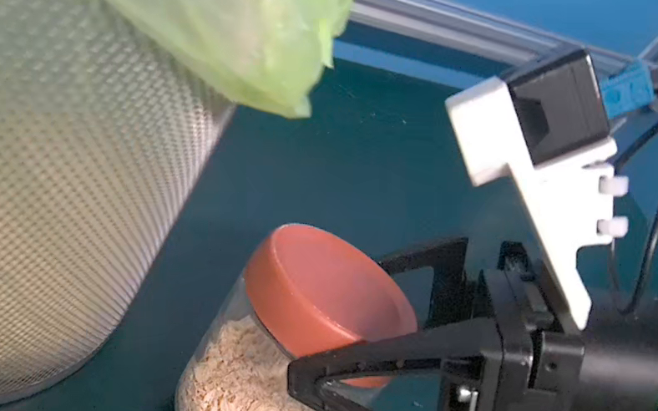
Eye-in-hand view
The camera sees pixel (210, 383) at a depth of 24.4 centimeters.
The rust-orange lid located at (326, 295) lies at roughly 22.8 centimeters from the camera.
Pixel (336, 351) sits 21.7 centimeters from the camera.
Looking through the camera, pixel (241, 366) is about 24.0 centimeters away.
